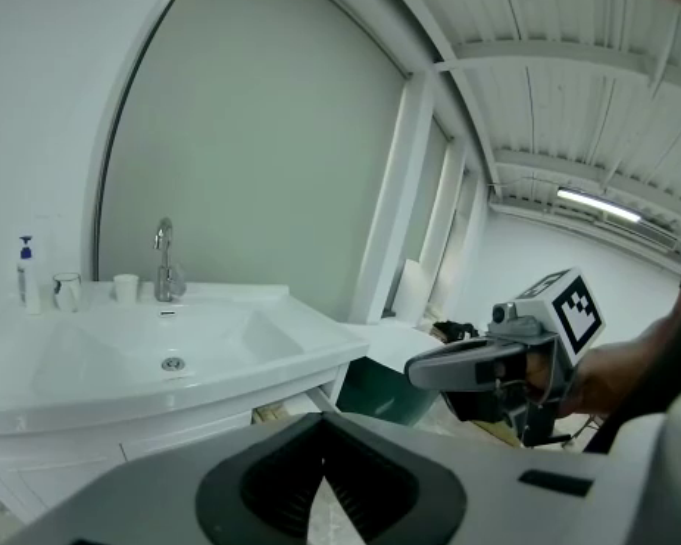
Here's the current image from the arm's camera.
which farther point (300, 174) vs point (196, 164):
point (300, 174)
extra camera distance point (487, 145) compared to point (233, 271):
134.5cm
range to point (143, 192):
60.8cm
point (291, 329) distance to camera:
67.4cm
